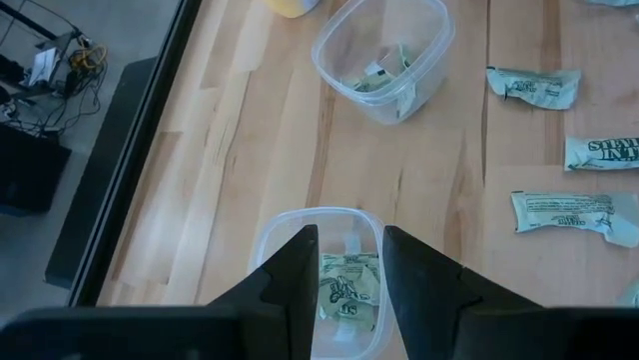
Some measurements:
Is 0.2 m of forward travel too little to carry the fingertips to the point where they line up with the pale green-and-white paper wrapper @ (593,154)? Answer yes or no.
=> no
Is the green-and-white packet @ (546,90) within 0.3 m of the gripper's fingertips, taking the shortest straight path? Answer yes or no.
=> yes
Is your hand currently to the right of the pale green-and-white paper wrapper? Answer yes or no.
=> no
